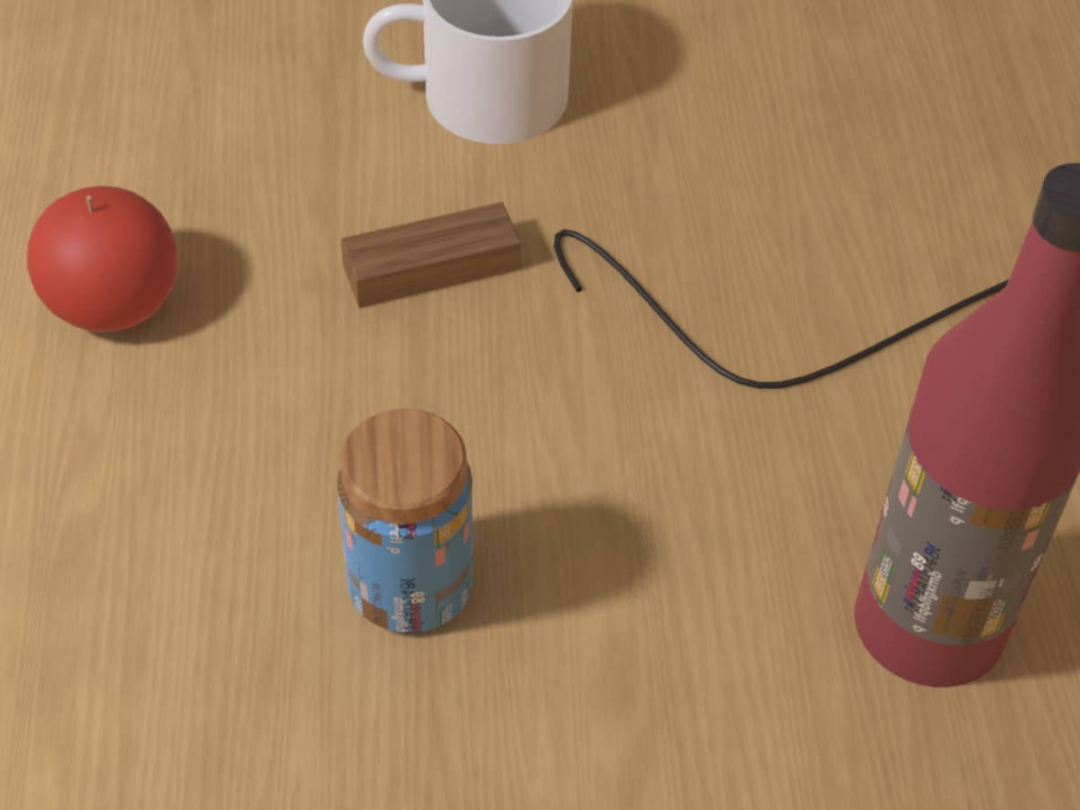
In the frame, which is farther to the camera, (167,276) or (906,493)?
(167,276)

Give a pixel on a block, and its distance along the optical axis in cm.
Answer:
[431,254], 103.8 cm

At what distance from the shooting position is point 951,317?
1.051 m

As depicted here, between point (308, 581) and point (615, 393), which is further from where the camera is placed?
point (615, 393)

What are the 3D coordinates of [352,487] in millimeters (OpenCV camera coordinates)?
(-84, 37, 836)

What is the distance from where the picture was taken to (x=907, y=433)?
0.809 m

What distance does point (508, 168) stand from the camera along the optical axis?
43.95 inches

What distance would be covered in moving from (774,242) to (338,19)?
327 millimetres

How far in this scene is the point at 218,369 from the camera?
1.015m

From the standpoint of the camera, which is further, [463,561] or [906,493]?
[463,561]

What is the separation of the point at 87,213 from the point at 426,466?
267 mm

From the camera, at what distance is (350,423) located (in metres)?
0.994

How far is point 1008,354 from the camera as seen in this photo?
0.739m

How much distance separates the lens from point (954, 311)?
1051mm

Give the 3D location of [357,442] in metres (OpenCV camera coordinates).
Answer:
(-0.083, 0.017, 0.850)

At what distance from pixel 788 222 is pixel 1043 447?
36.6 cm

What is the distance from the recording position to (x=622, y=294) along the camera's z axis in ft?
3.464

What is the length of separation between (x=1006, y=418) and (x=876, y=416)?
256 millimetres

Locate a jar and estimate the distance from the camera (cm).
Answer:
[407,519], 83.6 cm
